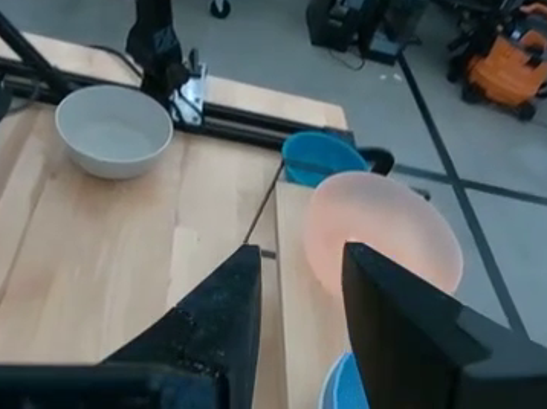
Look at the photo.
Ignoring the half of the frame that the grey-white bowl near (x=115, y=127) is in, which half remains to look at, left or right? right
If the grey-white bowl near (x=115, y=127) were pushed to the left in the image, would it end up nearer the photo's centre? no
